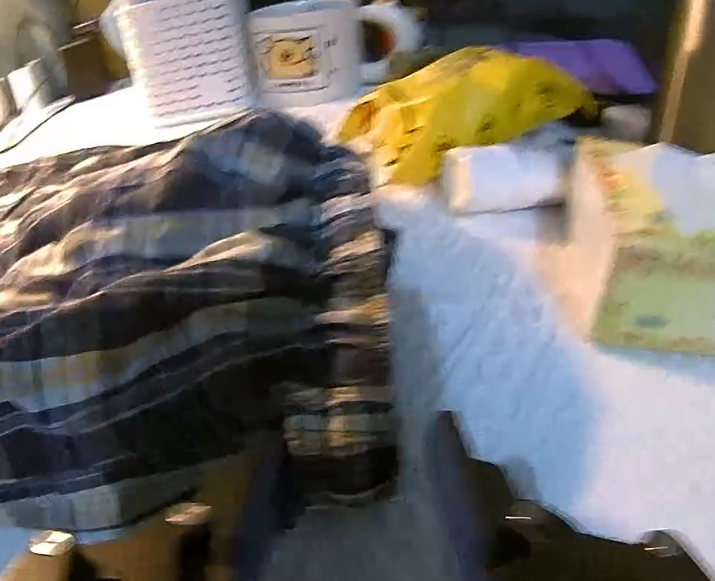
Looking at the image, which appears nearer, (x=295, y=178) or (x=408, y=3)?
(x=295, y=178)

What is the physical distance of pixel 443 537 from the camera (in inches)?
4.66

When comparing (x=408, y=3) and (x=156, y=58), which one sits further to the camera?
(x=408, y=3)

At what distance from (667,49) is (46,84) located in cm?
55.3

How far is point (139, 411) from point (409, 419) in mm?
86

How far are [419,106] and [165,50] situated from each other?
0.224 metres

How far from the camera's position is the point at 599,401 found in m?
0.144

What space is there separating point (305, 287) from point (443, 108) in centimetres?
14.3

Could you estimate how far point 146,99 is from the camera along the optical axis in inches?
13.30

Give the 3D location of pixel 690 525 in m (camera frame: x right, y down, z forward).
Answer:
(0.107, 0.074, 0.105)

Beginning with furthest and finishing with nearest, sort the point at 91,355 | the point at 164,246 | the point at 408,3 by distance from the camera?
the point at 408,3 > the point at 164,246 > the point at 91,355

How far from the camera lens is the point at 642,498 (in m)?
0.116

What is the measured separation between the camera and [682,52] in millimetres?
171

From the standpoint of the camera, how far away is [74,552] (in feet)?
0.196

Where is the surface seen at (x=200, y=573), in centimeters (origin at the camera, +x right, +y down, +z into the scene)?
(-2.7, 4.8, 6.5)

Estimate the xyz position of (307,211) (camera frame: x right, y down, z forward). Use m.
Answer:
(-0.017, -0.027, 0.155)

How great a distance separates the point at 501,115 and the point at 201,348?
0.200m

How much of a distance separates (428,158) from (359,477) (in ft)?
0.565

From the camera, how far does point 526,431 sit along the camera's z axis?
0.142m

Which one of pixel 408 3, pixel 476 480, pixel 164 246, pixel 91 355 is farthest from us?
pixel 408 3

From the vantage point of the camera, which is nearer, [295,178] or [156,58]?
[295,178]

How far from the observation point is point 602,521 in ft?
0.371

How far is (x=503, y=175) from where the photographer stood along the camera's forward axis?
211 mm
